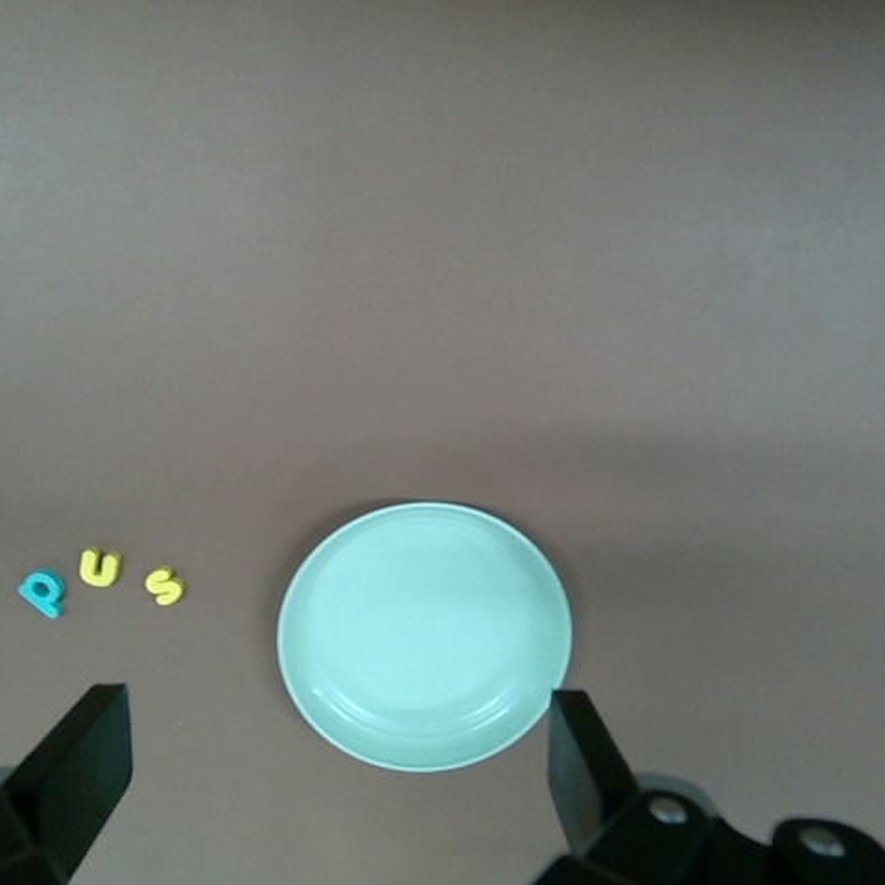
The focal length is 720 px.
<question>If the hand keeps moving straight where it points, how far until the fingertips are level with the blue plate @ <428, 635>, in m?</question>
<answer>0.327 m or so.</answer>
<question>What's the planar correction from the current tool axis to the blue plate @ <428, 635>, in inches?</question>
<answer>Move the gripper 1.5 in to the right and 4.4 in down.</answer>
